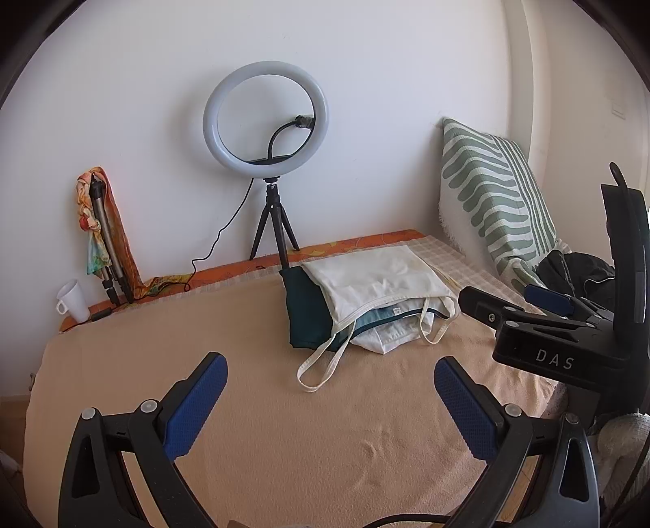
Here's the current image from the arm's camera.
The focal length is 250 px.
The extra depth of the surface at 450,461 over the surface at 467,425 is 14.4 centimetres.
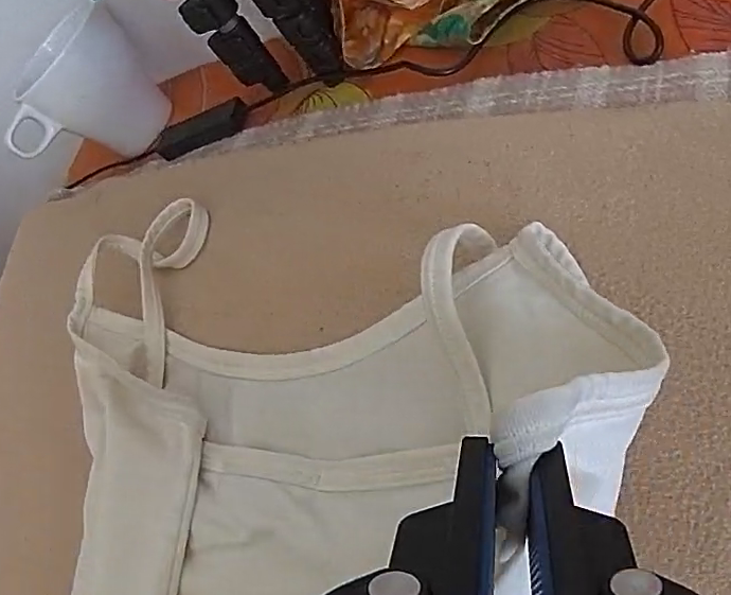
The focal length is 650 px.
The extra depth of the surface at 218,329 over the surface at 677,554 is 13.9 centimetres.
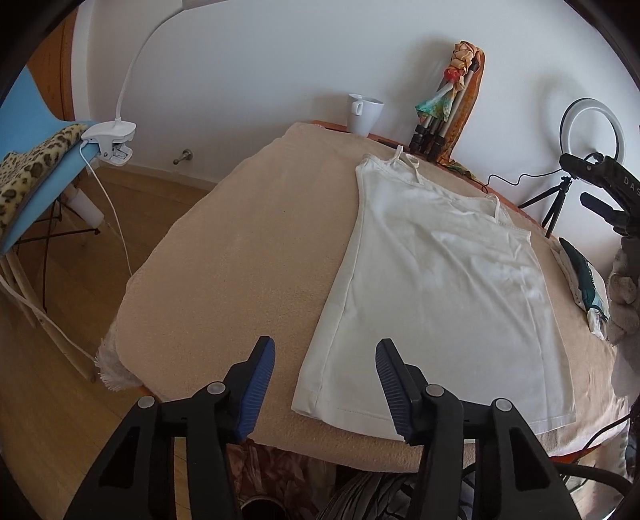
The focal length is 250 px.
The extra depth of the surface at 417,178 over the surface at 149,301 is 22.1 centimetres.
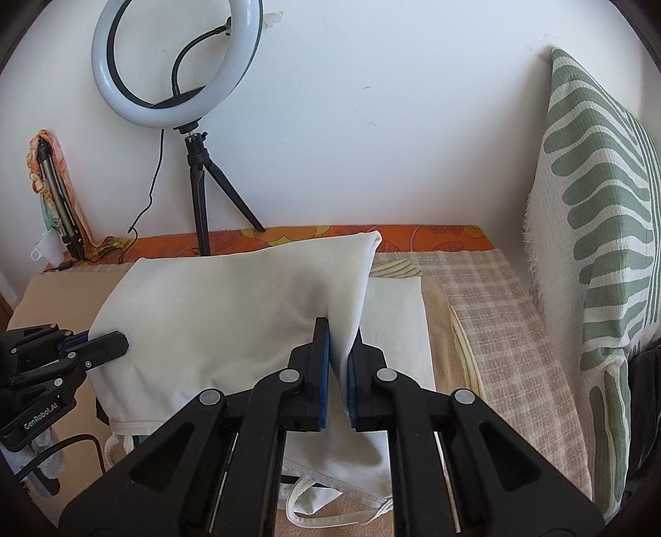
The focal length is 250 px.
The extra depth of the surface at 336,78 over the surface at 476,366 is 5.1 centimetres.
